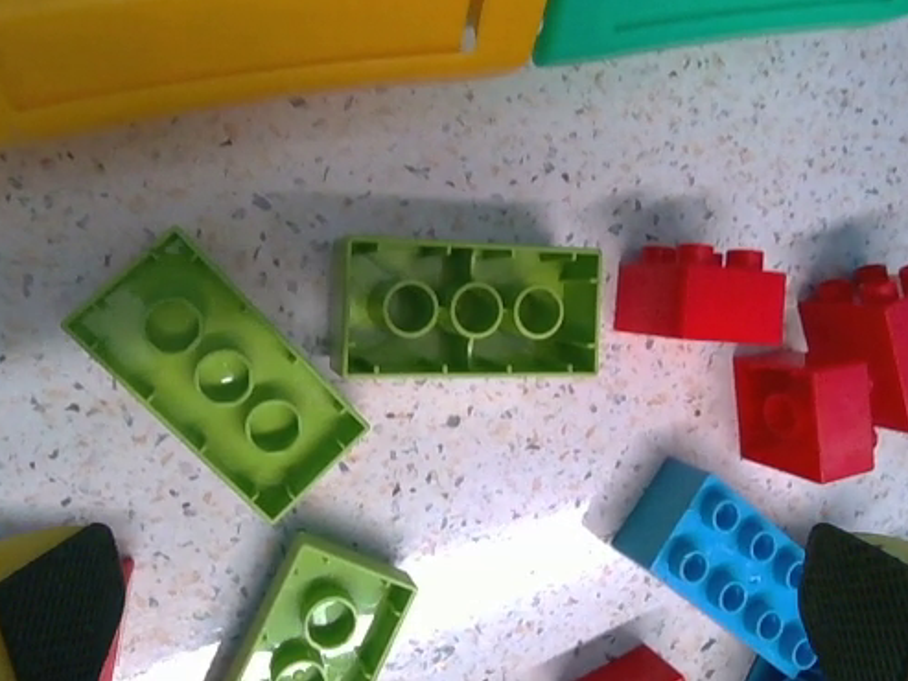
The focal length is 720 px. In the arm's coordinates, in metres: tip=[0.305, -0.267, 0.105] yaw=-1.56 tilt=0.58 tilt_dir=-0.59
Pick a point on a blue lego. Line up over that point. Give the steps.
Blue lego: at (728, 554)
Going straight down, the gripper lands at: (344, 449)
Gap right in the image ≈ 0.106 m
Gap up in the image ≈ -0.035 m
Image right, in the arm's axes = (cos(yaw), sin(yaw)) = (cos(-1.56), sin(-1.56)) = (0.011, -1.000)
Image up, in the arm's axes = (-sin(yaw), cos(yaw)) = (1.000, 0.011)
Move = gap right × image right + gap up × image up = 0.106 × (0.011, -1.000) + (-0.035) × (1.000, 0.011) = (-0.034, -0.106) m
New position = tip + move = (0.305, -0.267) + (-0.034, -0.106) = (0.271, -0.373) m
Length of the move = √((-0.034)² + (-0.106)²) = 0.111 m
Already lined up (within 0.02 m)? 0.111 ≥ 0.02, so no
